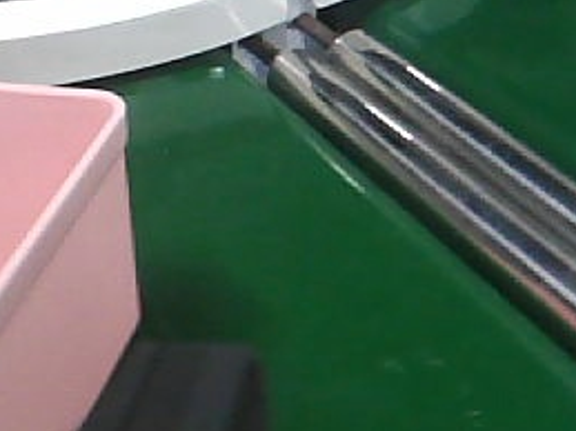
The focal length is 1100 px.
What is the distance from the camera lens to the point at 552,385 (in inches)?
16.56

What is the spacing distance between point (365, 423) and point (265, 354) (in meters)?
0.055

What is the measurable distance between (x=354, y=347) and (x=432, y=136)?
0.493 ft

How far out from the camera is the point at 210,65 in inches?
24.46

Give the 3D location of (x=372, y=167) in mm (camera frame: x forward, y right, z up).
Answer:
(546, 41, 23)

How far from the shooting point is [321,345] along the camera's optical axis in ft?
1.478

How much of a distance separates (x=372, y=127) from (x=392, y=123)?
1.1 centimetres

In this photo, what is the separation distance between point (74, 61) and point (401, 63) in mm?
173

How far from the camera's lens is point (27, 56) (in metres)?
0.592

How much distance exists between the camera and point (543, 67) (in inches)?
23.55

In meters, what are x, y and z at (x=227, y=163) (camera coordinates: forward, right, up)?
(0.548, -0.029, 0.026)

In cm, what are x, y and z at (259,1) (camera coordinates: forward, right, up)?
(62.3, -1.7, 12.1)

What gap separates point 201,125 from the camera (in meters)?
0.575

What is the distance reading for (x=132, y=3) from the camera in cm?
60.1

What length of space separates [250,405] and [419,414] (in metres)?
0.314

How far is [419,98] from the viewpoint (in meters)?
0.583

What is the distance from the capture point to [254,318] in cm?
46.6

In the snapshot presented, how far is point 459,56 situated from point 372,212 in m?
0.148
